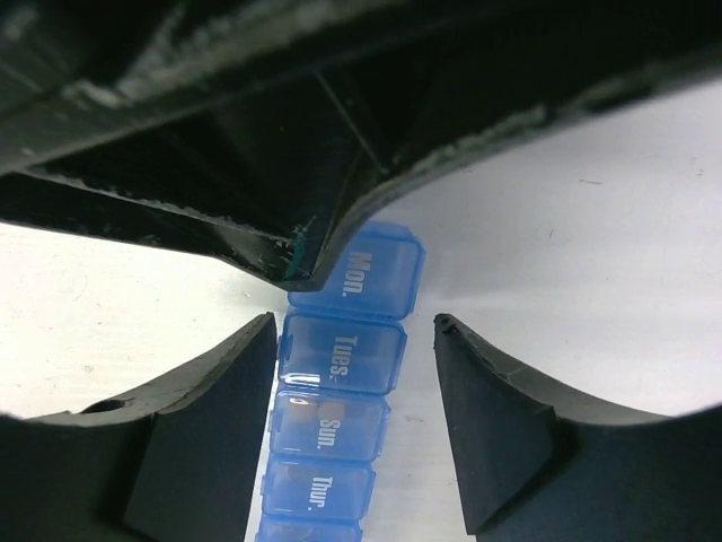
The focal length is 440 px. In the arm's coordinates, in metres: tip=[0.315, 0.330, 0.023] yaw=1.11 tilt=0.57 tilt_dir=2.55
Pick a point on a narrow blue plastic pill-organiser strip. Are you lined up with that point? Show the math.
Narrow blue plastic pill-organiser strip: pixel (342, 343)
Where the gripper would land: (355, 322)
Offset right in the image ≈ -0.005 m
Offset up in the image ≈ -0.001 m
Image right, in the arm's axes = (cos(yaw), sin(yaw)) = (cos(1.11), sin(1.11)) = (0.445, 0.896)
Image up, in the arm's axes = (-sin(yaw), cos(yaw)) = (-0.896, 0.445)
Move = offset right · image right + offset up · image up = -0.005 · (0.445, 0.896) + (-0.001) · (-0.896, 0.445) = (-0.001, -0.005) m
New position = tip + move = (0.315, 0.330) + (-0.001, -0.005) = (0.314, 0.325) m
Distance to move = √((-0.001)² + (-0.005)²) = 0.005 m
Lined up (within 0.02 m)? 0.005 < 0.02, so yes
